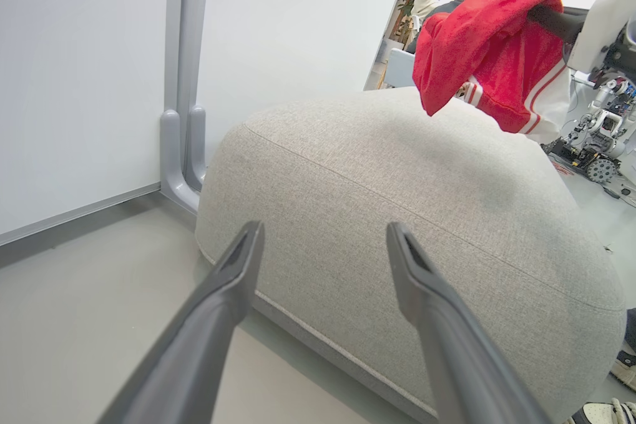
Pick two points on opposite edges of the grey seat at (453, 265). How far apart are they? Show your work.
Actual size ≈ 49.7 cm
Opposite edges: (244, 123), (607, 371)
Size in the image = sqrt((607 - 244)^2 + (371 - 123)^2) = 440 px
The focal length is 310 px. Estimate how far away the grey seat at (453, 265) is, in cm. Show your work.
Depth = focal length * actual size / size in the image = 310 * 49.7 / 440 = 35.0 cm
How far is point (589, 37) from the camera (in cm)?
26.8
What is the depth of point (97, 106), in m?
0.470
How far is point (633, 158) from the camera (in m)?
2.732
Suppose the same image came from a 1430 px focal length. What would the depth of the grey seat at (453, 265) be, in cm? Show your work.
Depth = focal length * actual size / size in the image = 1430 * 49.7 / 440 = 161.5 cm
